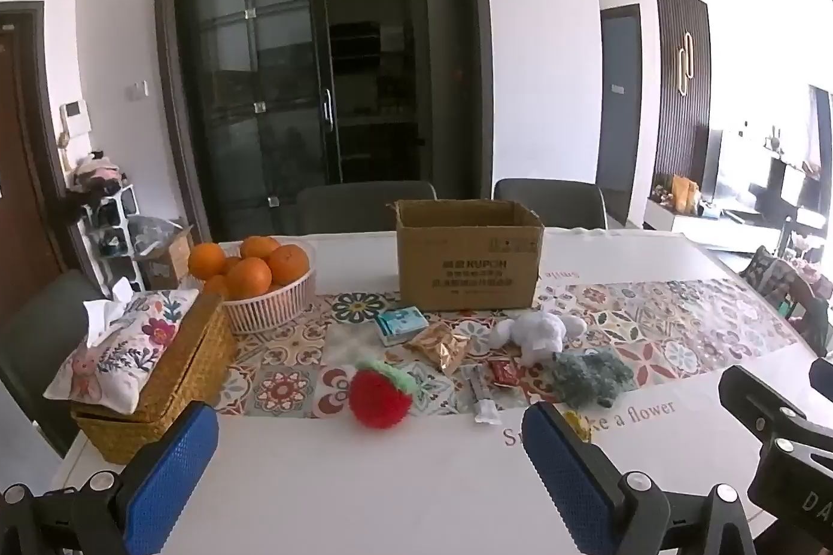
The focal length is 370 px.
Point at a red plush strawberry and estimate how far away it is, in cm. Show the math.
Pixel: (382, 393)
Edge pixels: (367, 426), (392, 367)
Span in the image = sqrt((392 - 367)^2 + (426 - 367)^2) = 64 px
Actual span: about 7.4 cm
Distance from the camera = focal length * actual span / span in the image = 370 * 7.4 / 64 = 42.8 cm
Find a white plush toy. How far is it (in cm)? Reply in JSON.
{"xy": [538, 334], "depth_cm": 47.1}
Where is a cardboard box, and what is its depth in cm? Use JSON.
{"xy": [462, 253], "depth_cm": 55.3}
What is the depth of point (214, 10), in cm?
127.7
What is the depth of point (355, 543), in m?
0.303
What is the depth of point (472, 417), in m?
0.429
